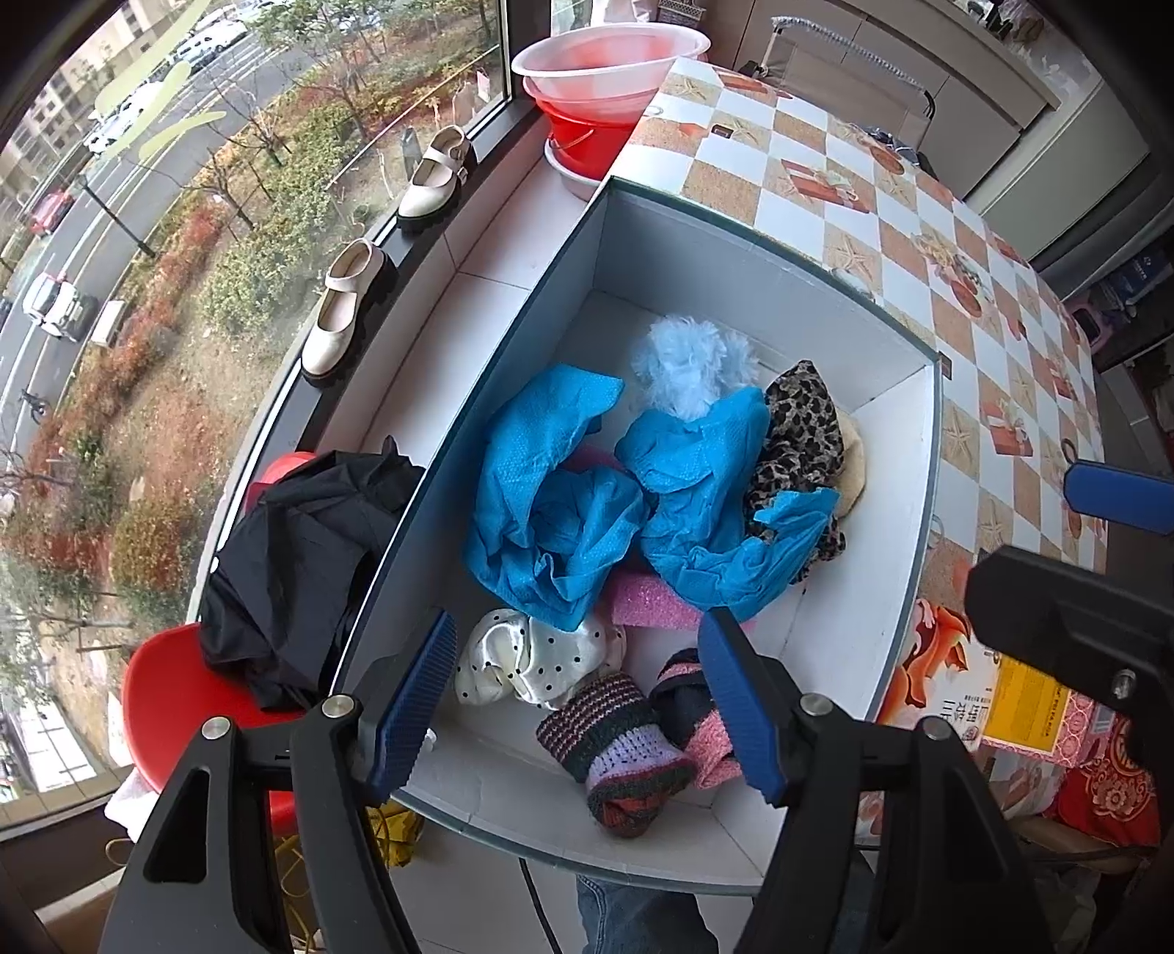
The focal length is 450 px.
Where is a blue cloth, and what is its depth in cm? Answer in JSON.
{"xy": [548, 531], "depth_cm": 17.2}
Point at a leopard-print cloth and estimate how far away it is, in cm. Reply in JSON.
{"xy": [800, 455], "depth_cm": 19.5}
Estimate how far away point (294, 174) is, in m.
1.517
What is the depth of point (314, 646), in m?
0.367
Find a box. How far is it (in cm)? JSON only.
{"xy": [642, 256], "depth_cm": 22.6}
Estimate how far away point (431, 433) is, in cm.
81.9
